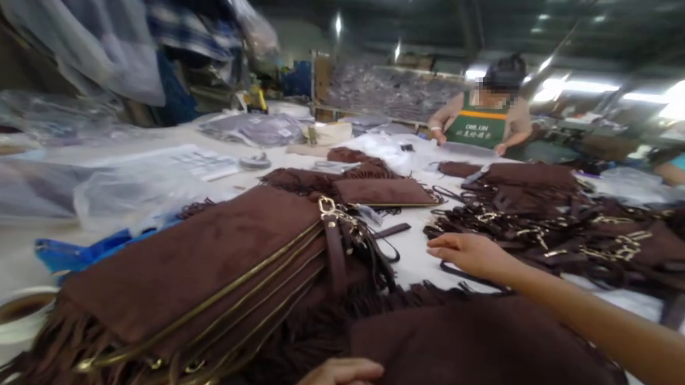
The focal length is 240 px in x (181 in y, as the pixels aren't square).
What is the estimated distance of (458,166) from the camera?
1.096m

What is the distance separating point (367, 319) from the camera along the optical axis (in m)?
0.310

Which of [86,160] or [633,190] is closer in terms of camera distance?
[86,160]

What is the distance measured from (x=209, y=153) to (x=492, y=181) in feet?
3.587

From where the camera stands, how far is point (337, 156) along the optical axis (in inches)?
39.12

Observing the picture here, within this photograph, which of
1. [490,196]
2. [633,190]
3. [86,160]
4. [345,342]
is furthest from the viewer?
[633,190]

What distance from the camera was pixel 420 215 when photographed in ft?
2.195

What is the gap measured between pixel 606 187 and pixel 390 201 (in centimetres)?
132.5

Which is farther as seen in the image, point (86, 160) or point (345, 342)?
point (86, 160)

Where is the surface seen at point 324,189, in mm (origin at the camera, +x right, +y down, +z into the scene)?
(-46, -10, 726)

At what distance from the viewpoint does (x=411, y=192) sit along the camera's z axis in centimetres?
70.1

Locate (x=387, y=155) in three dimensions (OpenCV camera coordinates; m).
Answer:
(0.186, -0.196, 0.970)

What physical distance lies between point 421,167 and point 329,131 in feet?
1.737

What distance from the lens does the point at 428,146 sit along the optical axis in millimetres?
1153

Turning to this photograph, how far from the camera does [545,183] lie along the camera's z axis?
32.01 inches

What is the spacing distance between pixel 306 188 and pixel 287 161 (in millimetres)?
313

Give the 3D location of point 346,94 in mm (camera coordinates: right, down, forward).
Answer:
(59, -1212, 2400)

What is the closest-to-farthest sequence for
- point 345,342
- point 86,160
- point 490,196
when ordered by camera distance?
1. point 345,342
2. point 490,196
3. point 86,160

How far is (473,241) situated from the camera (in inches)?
11.62

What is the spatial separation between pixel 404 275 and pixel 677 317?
440 millimetres

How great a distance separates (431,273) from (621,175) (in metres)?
1.566

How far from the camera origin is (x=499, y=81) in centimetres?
120.2
